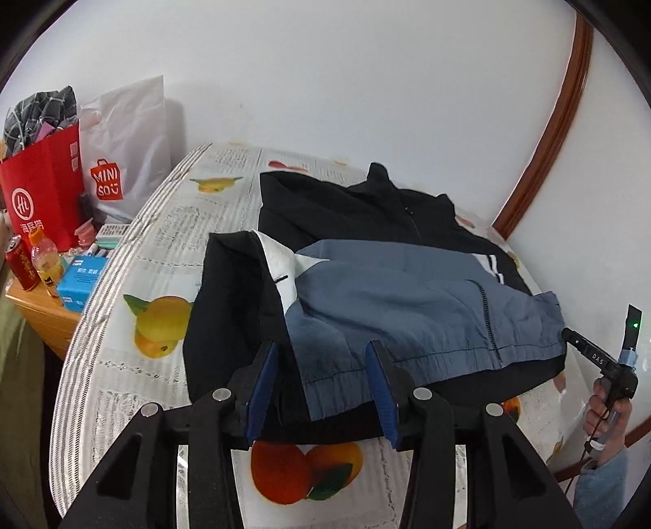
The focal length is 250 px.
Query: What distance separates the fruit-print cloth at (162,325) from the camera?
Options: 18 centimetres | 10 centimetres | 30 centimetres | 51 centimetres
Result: 18 centimetres
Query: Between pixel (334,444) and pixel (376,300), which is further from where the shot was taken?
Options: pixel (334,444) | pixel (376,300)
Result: pixel (376,300)
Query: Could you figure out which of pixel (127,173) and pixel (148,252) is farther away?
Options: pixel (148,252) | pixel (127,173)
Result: pixel (127,173)
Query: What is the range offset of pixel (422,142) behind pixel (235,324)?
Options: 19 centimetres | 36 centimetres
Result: 36 centimetres
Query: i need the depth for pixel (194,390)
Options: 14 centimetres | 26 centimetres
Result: 14 centimetres
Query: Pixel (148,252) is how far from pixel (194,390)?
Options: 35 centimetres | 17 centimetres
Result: 17 centimetres
